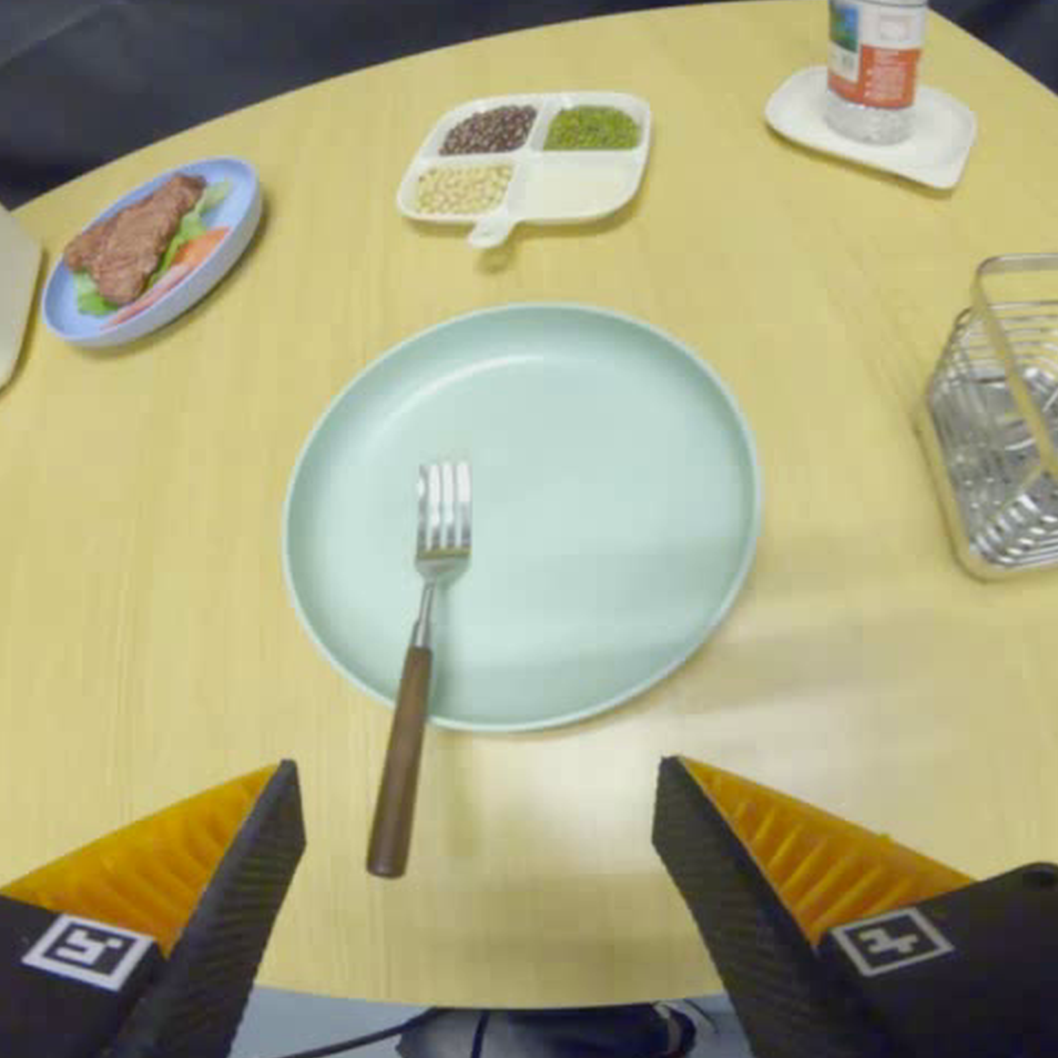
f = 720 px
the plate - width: 0.202 m
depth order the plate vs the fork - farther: the plate
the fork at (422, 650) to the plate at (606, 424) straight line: 0.139 m
